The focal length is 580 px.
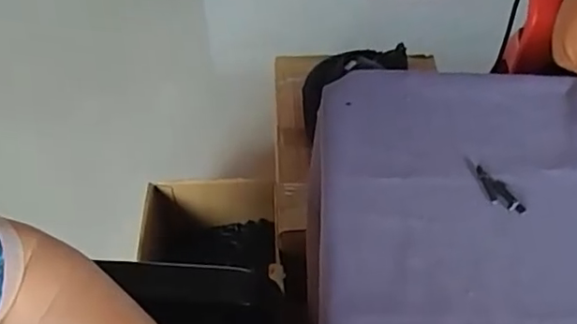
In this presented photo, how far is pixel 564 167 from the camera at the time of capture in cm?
48.0

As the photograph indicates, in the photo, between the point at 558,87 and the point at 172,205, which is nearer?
the point at 558,87

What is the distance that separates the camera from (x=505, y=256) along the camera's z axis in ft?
1.39

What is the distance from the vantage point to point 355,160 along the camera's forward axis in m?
0.48

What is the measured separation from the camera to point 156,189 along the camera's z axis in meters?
0.93

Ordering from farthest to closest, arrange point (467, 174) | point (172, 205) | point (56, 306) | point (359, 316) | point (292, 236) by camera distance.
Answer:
point (172, 205), point (292, 236), point (467, 174), point (359, 316), point (56, 306)

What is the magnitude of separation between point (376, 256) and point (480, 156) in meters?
0.14

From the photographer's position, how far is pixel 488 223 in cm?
44.3

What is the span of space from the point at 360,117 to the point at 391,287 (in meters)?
0.17

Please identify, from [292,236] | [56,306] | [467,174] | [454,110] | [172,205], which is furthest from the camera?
[172,205]

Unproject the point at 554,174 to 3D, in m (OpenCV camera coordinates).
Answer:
(0.218, 0.010, 0.475)

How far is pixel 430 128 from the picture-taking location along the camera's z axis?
0.50 metres

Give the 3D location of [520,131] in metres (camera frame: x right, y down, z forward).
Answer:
(0.201, -0.026, 0.504)

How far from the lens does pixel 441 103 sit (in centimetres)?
52.2

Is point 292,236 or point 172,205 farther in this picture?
point 172,205

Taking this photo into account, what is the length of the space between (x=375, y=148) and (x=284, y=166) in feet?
1.40

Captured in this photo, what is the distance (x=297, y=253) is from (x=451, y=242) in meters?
0.40

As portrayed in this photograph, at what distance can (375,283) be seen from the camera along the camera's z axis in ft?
1.32

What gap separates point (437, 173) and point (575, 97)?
0.557 ft

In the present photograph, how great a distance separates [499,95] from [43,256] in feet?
1.32

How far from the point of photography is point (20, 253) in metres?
0.33

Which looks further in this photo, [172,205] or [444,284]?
[172,205]

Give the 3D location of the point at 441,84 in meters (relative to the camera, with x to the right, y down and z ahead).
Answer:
(0.142, -0.072, 0.539)
